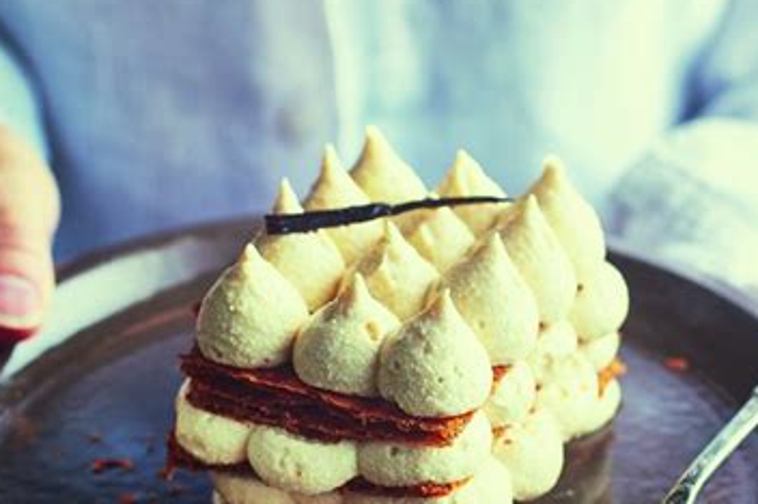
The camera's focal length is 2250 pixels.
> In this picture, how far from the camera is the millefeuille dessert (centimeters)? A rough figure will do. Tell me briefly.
From the lens, the millefeuille dessert is about 50 cm away.
